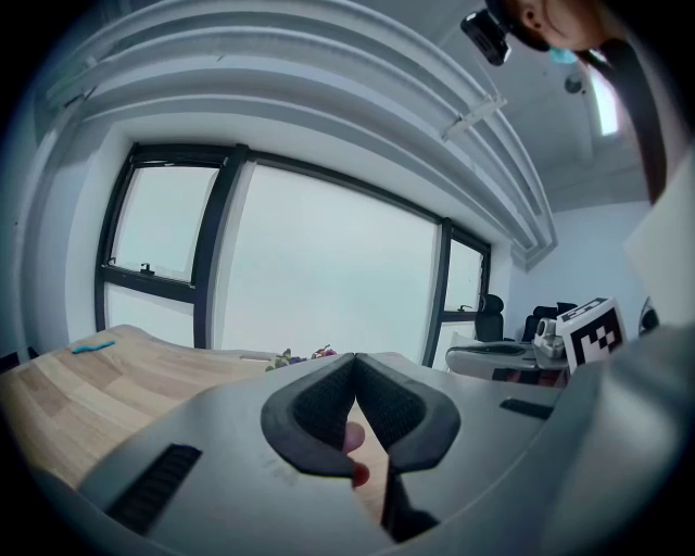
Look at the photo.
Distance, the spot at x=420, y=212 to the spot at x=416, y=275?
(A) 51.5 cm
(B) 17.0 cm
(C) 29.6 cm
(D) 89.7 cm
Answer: A
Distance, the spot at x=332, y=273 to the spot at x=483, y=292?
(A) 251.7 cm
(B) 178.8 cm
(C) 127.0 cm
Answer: B
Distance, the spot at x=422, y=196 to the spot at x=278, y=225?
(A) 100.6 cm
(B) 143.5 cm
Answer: A
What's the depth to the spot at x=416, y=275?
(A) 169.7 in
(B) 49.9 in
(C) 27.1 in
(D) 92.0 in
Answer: B
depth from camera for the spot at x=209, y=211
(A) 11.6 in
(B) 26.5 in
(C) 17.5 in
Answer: B
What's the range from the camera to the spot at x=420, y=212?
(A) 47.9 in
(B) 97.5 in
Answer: A
